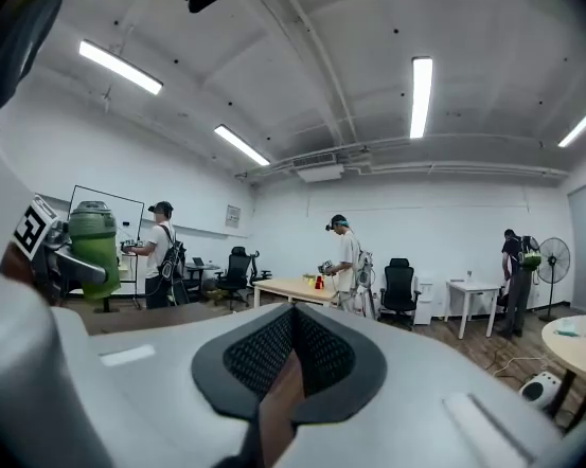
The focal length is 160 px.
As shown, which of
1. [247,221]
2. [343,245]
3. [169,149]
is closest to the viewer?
[343,245]

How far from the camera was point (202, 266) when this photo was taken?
3036 mm

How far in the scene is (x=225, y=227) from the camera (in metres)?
3.990

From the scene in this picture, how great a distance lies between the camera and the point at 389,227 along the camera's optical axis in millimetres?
2905

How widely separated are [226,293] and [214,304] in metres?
0.514

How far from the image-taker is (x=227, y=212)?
13.230 feet

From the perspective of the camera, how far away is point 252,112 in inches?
92.71

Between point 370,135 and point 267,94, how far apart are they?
216.7cm

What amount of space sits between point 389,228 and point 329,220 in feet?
4.319

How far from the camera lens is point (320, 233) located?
11.961 feet

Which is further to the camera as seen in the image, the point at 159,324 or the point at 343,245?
the point at 343,245

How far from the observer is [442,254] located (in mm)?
2314

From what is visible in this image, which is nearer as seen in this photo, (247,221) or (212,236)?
(212,236)

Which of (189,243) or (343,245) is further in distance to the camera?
(189,243)

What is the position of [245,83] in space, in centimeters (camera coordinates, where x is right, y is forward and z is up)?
(-72.9, 177.3, 225.0)

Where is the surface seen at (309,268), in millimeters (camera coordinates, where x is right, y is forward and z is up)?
(393, 3673, -807)

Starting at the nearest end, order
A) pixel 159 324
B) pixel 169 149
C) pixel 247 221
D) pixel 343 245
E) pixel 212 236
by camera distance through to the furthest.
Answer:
pixel 159 324
pixel 343 245
pixel 169 149
pixel 212 236
pixel 247 221

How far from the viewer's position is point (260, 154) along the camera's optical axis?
271.9 cm

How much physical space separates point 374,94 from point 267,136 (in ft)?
7.077

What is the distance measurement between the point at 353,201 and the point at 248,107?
9.160 feet

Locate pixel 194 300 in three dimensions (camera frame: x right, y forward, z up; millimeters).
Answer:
(-2017, 2868, -1370)

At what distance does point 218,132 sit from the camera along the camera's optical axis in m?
2.071

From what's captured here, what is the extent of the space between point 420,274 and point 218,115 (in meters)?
4.754
